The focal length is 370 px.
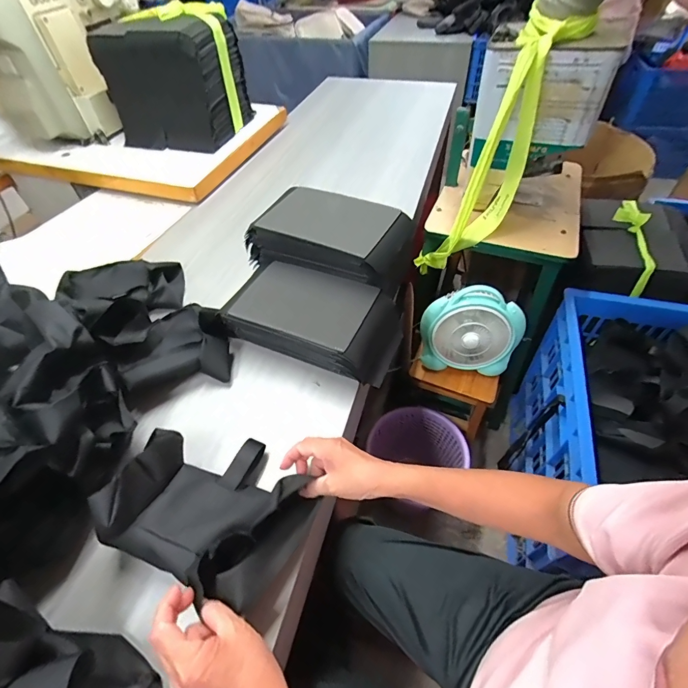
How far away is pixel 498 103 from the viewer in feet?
2.389

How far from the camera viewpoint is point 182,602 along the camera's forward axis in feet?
1.229

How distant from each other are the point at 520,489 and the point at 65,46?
1474 mm

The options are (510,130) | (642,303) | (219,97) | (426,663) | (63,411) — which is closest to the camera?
(63,411)

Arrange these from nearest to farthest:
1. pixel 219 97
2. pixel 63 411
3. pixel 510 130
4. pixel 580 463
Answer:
1. pixel 63 411
2. pixel 580 463
3. pixel 510 130
4. pixel 219 97

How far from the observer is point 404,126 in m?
1.197

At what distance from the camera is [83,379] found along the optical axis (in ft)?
1.567

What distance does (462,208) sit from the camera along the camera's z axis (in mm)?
810

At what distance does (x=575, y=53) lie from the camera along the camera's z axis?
0.650m

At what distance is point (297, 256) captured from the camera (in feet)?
2.167

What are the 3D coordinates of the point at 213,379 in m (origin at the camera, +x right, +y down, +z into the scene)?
(-0.222, 0.061, 0.637)

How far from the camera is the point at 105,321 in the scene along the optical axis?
575 millimetres

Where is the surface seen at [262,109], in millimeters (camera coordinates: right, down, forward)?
(-274, -787, 1255)

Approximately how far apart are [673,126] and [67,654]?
303.1 cm

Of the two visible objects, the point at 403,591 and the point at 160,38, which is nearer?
the point at 403,591

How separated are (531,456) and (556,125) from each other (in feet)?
2.575

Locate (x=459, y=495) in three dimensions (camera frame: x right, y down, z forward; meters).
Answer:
(0.135, 0.178, 0.438)

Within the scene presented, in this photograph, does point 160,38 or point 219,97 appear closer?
point 160,38

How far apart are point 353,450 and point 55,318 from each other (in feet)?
1.381

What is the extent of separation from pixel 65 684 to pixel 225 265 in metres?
0.679

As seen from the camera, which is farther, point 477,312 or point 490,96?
point 477,312

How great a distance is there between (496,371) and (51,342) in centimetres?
90.3

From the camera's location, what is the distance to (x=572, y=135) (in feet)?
2.421
